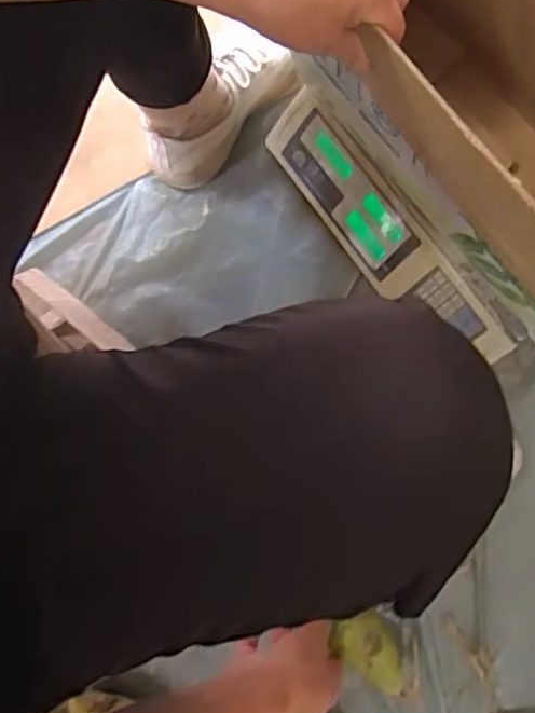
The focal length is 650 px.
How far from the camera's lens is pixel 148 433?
324mm

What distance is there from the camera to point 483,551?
26.41 inches

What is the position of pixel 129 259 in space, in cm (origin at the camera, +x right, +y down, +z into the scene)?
(-14.4, -11.5, 75.0)

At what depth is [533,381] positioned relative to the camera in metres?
0.657

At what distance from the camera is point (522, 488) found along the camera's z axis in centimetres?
66.4

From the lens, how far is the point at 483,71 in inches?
21.95

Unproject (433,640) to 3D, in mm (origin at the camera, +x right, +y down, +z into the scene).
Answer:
(164, 257, 672)

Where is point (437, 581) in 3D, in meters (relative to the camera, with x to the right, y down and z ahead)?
(0.074, 0.090, 0.291)

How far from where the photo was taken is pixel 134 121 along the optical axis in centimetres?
74.2

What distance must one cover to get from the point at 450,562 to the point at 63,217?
2.032ft

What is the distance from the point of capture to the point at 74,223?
30.03 inches

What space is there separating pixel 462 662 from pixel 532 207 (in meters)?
0.496

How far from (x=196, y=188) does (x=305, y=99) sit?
166mm

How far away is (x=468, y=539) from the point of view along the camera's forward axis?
291 mm

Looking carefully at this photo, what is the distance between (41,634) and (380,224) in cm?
45.4

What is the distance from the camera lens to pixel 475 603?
2.195 ft
